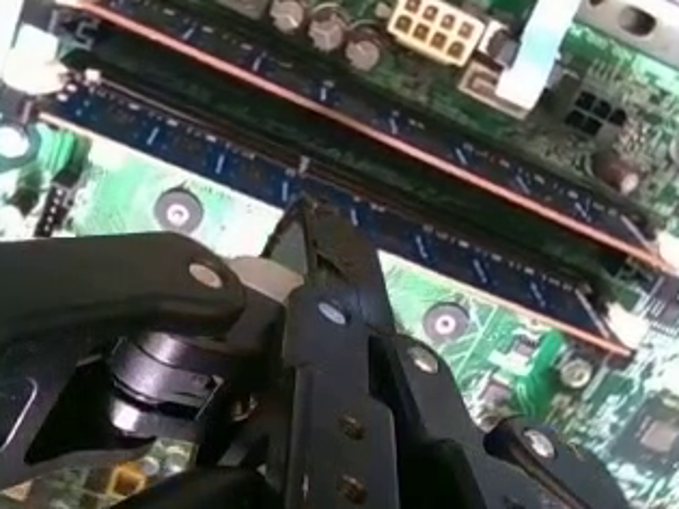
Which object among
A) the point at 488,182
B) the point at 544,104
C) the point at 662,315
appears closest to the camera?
the point at 488,182

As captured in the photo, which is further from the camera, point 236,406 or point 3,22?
point 3,22

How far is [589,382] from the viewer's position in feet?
0.772

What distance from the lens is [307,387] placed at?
0.095m

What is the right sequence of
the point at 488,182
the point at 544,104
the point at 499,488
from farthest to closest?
the point at 544,104
the point at 488,182
the point at 499,488

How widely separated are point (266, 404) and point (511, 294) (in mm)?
103

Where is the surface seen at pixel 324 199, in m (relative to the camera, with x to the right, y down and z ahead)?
(-0.003, -0.012, 0.187)

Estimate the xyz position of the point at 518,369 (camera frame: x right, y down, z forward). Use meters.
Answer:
(0.048, 0.031, 0.233)

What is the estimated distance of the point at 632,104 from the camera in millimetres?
203

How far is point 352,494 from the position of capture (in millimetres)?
82

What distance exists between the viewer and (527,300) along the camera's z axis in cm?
19.2

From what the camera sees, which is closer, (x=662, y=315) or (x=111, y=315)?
(x=111, y=315)

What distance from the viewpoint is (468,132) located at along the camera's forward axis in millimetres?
205

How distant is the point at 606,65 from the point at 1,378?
0.160 m

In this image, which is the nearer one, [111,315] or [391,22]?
[111,315]

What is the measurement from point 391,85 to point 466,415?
0.103 meters

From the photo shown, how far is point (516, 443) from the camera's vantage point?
113 millimetres

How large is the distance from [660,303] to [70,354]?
17.3 cm

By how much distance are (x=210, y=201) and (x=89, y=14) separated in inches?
2.13

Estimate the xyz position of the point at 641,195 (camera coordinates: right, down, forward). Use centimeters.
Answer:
(7.3, -1.4, 21.2)

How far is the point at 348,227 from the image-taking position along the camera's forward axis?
0.151 m

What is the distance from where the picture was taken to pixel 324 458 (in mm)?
83

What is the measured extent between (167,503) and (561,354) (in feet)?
0.561
